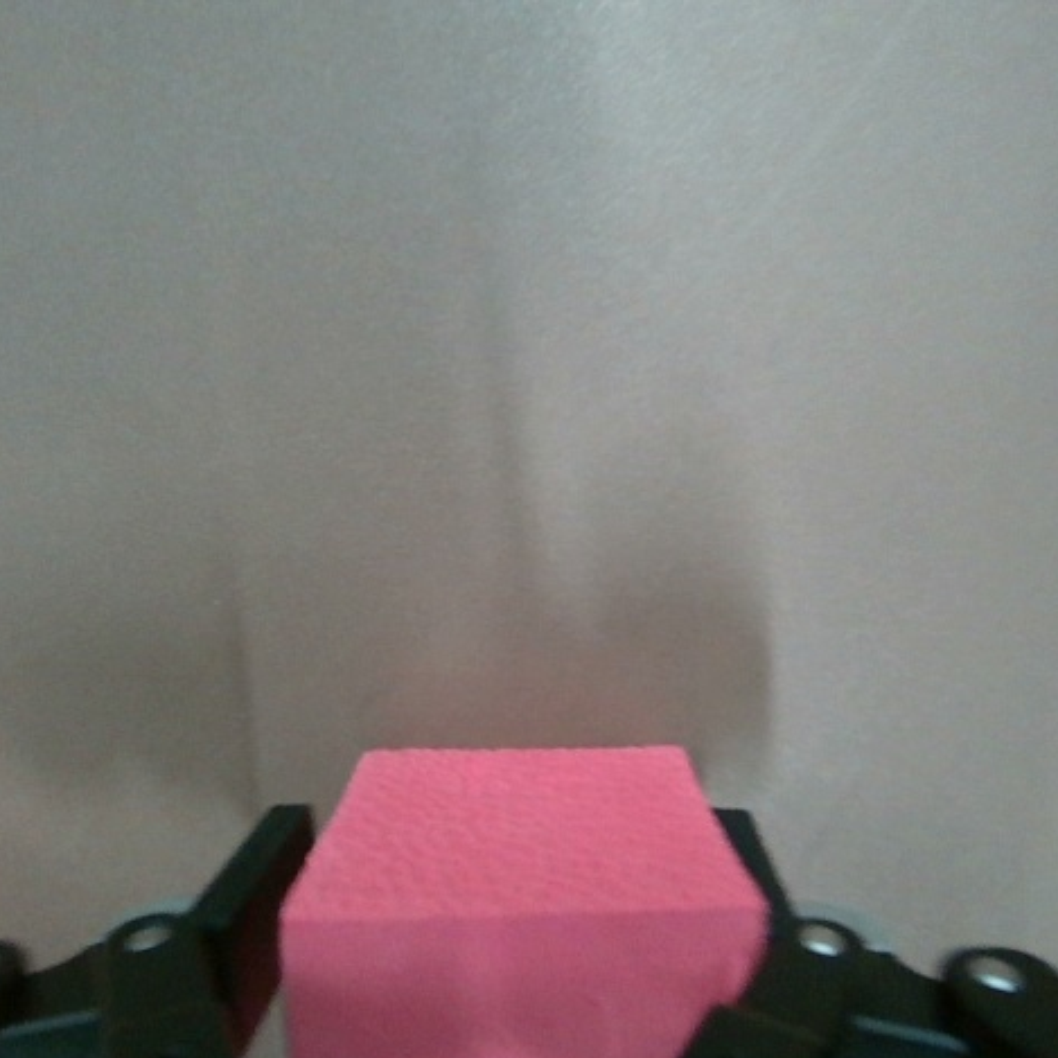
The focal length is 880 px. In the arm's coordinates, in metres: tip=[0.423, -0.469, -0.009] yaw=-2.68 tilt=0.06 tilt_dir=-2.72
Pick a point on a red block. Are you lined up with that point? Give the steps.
Red block: at (524, 905)
Where the gripper would land: (509, 877)
Error right in the picture ≈ 0.003 m
Error up in the picture ≈ 0.025 m, ignoring height (the point only appears below the landing spot because of the viewpoint)
Picture right, in the arm's axes = (cos(yaw), sin(yaw)) = (cos(-2.68), sin(-2.68)) = (-0.895, -0.445)
Picture up, in the arm's axes = (-sin(yaw), cos(yaw)) = (0.445, -0.895)
Move = error right · picture right + error up · picture up = 0.003 · (-0.895, -0.445) + 0.025 · (0.445, -0.895) = (0.008, -0.024) m
Target = tip + move = (0.423, -0.469) + (0.008, -0.024) = (0.431, -0.493) m
Length of the move = √(0.008² + (-0.024)²) = 0.025 m
Lined up (within 0.02 m)? 0.025 ≥ 0.02, so no
